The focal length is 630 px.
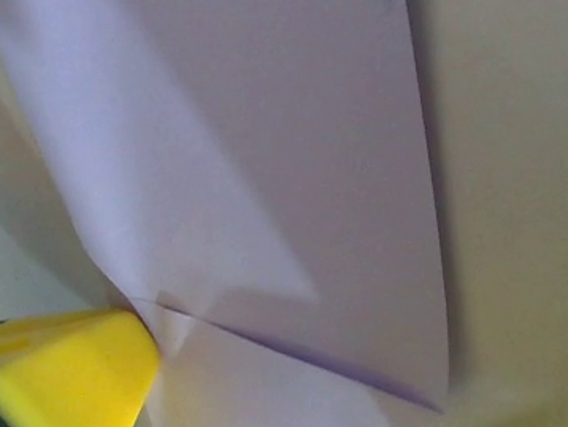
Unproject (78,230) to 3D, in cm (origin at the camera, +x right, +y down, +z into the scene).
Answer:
(-4.9, 0.4, 15.4)

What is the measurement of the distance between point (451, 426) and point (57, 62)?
10.1 centimetres

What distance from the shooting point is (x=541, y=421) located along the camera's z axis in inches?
3.06

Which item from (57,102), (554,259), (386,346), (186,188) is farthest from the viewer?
(57,102)

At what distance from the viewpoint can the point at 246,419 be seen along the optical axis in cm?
13.3

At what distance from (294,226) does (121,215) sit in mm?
52

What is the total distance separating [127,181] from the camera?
129 mm

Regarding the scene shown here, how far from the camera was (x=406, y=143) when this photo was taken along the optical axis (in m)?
0.08

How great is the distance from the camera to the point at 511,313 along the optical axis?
0.247 feet

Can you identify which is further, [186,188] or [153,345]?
[153,345]

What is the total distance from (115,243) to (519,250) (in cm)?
9.7

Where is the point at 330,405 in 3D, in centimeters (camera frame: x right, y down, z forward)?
(0.8, 3.4, 11.0)

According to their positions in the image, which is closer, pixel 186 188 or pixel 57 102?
pixel 186 188

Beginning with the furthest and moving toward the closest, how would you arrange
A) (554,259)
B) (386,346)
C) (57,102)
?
(57,102) → (386,346) → (554,259)

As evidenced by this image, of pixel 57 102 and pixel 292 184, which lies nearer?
pixel 292 184

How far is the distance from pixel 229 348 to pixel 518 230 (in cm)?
7.2

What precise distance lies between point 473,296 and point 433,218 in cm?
1.1

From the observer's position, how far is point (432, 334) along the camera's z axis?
86mm

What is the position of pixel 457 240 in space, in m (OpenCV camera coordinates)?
(0.022, 0.003, 0.077)

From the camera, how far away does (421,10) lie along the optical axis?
70mm

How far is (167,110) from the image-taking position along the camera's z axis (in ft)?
0.36

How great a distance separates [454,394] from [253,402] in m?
0.05

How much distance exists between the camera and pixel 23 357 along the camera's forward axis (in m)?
0.12
